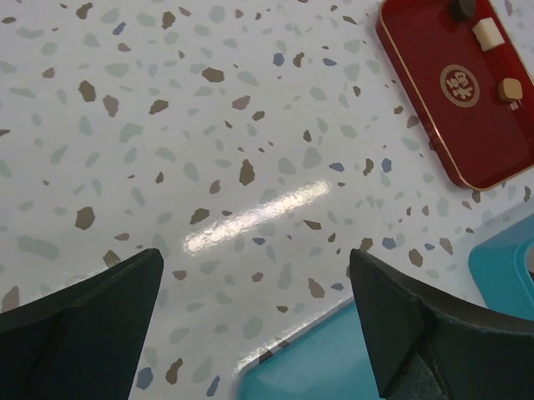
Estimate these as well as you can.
1. Does the teal lid at (317, 367) lie closer than 40 cm to the tips of the claw? Answer yes or no.
yes
2. Does the red tray at (434, 50) lie closer than 20 cm to the tips of the claw? Answer yes or no.
no
